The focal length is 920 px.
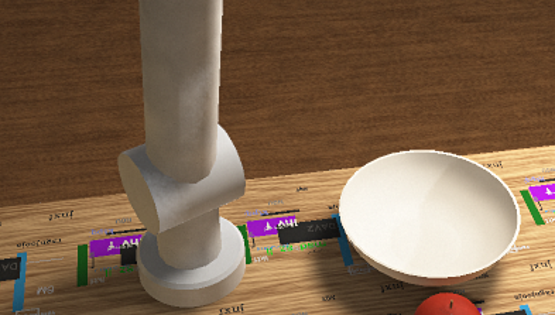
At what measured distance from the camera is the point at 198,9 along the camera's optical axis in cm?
71.3

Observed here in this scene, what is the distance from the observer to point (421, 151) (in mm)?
1051

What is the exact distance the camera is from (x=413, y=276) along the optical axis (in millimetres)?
911

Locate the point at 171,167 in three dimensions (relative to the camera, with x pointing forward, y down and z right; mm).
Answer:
(853, 9, -95)

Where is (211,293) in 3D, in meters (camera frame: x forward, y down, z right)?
(0.949, 0.138, -0.067)

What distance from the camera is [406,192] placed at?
1.057m

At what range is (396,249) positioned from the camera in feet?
3.306

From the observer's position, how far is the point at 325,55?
235.4cm

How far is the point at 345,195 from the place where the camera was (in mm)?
1003

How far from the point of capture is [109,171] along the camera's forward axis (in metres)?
2.034

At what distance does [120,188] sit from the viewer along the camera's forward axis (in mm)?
1993

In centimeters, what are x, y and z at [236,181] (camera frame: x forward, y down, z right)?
(89.6, 2.3, -3.9)
